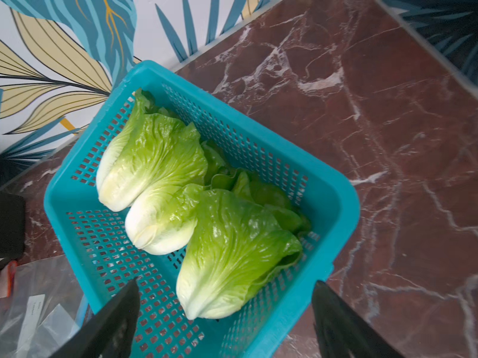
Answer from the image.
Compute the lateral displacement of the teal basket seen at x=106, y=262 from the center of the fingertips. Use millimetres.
left 163
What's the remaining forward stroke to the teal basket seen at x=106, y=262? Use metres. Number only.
0.135
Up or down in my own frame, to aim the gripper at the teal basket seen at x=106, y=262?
down
